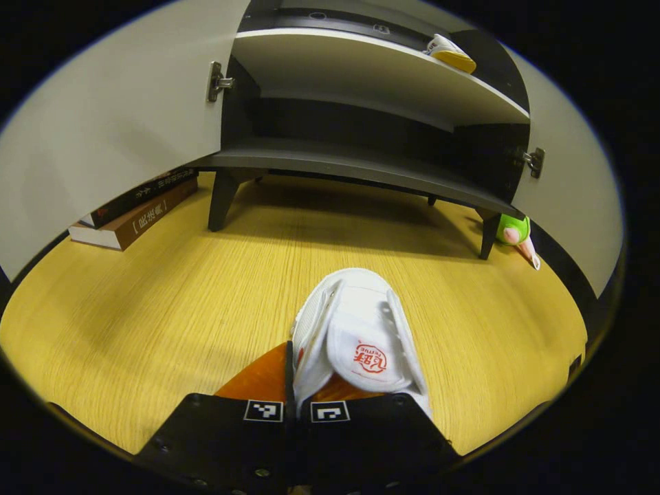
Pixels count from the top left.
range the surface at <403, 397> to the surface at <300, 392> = 4.7 centimeters
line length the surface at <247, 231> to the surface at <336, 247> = 12.8 centimeters
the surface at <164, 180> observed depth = 28.1 centimeters
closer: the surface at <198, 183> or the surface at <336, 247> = the surface at <336, 247>
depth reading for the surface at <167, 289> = 18.1 centimeters
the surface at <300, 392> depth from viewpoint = 8.0 centimeters
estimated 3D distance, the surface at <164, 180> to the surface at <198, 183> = 16.6 centimeters
